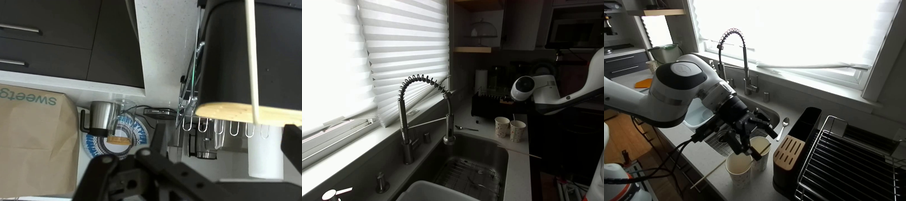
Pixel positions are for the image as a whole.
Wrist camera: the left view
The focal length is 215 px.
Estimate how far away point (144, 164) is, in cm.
10.5
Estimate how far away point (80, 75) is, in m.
0.97
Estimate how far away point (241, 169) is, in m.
1.44
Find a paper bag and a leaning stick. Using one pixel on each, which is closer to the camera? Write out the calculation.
Paper bag: at (34, 147), depth ≈ 97.9 cm
Leaning stick: at (252, 58), depth ≈ 14.2 cm
Comparison: 14.2 < 97.9
Answer: leaning stick
